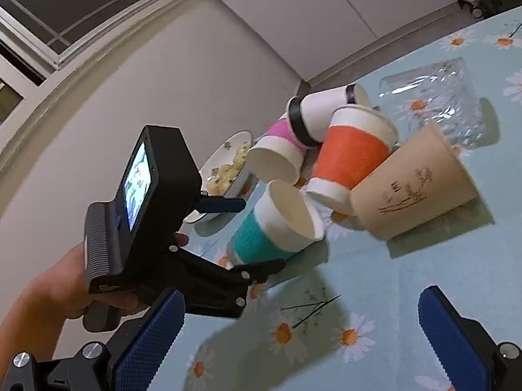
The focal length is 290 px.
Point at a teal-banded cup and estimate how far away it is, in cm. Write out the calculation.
Location: (283, 222)
Endpoints: (248, 214), (301, 250)
Span in the image = √((301 - 248)² + (250 - 214)²) = 64 px
Real span ≈ 6.3 cm
Depth = focal length · real span / span in the image = 290 · 6.3 / 64 = 28.5 cm
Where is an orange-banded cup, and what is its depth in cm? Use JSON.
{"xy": [359, 140], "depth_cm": 25.2}
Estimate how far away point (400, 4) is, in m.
1.11
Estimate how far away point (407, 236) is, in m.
0.23
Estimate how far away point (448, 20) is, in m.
1.06
